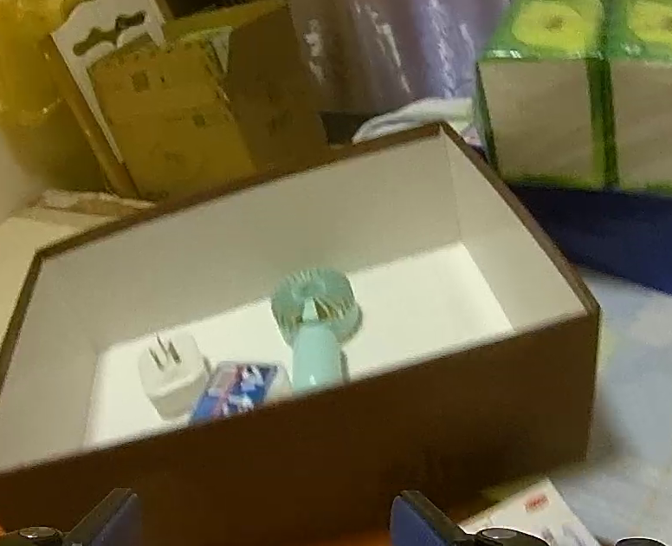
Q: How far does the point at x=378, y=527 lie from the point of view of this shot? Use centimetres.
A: Somewhere near 35.6 cm.
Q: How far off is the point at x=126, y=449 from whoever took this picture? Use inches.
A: Roughly 11.4 in from the viewpoint.
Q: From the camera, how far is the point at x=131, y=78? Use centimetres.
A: The point at x=131, y=78 sits about 129.6 cm away.
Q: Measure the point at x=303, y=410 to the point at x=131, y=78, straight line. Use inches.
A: Around 46.7 in.
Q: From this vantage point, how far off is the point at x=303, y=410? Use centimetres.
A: Somewhere near 29.3 cm.
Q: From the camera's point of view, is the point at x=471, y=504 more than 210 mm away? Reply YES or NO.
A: YES
